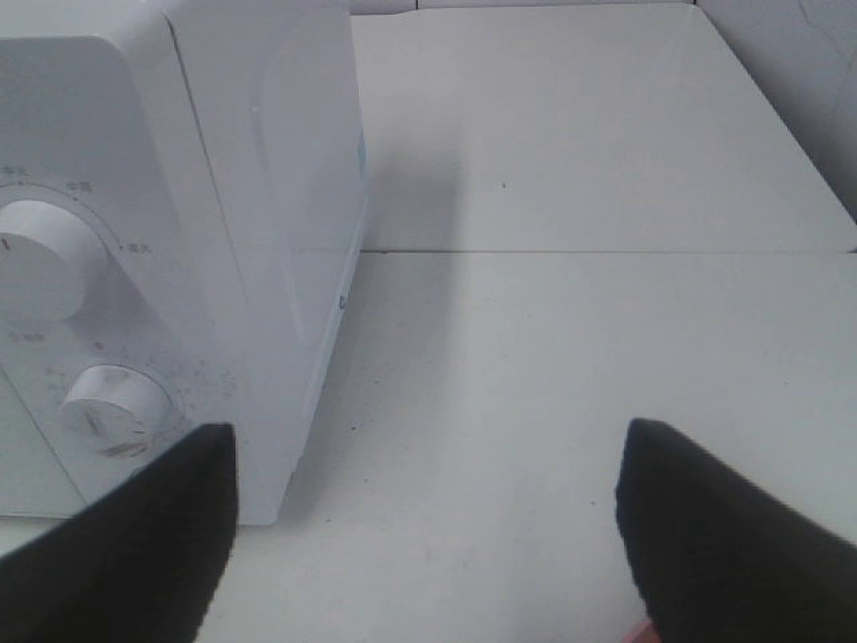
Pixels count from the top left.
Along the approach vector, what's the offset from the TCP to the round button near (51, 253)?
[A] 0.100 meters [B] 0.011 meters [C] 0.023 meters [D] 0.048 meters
A
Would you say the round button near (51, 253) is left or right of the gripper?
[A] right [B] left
B
